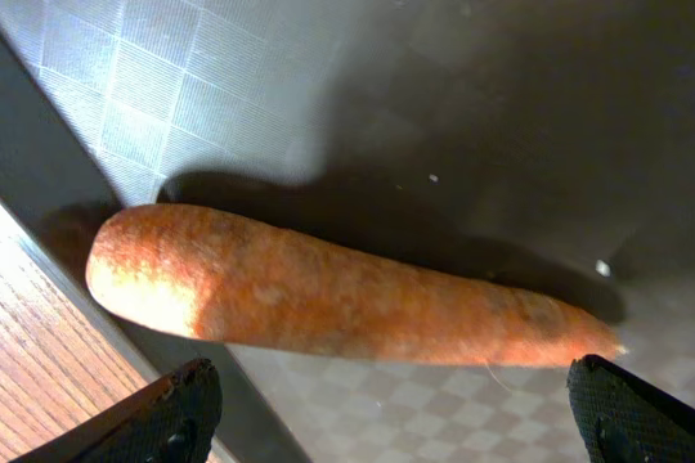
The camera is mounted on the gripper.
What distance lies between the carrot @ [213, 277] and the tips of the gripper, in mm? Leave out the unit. 44
